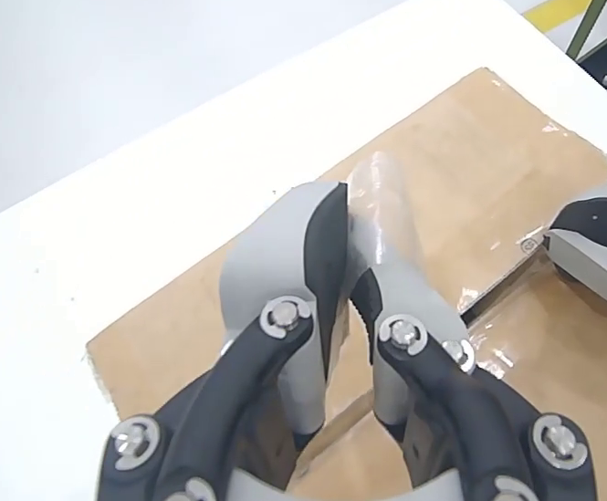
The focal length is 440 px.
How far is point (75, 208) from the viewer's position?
0.49 metres

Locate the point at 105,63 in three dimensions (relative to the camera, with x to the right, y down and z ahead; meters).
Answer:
(-0.628, -0.592, 1.386)

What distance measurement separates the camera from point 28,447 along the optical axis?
0.41m

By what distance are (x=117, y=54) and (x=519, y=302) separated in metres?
1.51

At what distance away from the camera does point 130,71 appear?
1.36 meters

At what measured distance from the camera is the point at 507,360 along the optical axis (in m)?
0.24

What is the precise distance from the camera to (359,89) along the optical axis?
19.33 inches

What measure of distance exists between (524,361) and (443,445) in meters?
0.19

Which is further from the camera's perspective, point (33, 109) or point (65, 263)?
point (33, 109)

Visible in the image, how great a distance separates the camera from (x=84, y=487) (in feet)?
1.29

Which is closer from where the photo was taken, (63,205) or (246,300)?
(246,300)

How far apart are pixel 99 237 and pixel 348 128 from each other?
0.29 meters

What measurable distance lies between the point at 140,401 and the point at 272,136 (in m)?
0.32

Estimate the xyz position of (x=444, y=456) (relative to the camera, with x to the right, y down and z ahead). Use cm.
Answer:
(2.5, 3.7, 7.8)

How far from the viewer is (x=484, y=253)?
242mm

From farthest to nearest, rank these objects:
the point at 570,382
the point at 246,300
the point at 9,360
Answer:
the point at 9,360, the point at 570,382, the point at 246,300

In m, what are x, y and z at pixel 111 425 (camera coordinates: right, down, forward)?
(-0.168, 0.154, 0.407)

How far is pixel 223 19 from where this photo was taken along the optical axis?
1.40m

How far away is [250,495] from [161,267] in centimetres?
40.7

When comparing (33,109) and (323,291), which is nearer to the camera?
(323,291)

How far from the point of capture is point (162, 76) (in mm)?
1342

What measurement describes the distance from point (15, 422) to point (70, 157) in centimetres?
103.6

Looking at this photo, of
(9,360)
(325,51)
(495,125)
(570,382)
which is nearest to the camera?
(570,382)
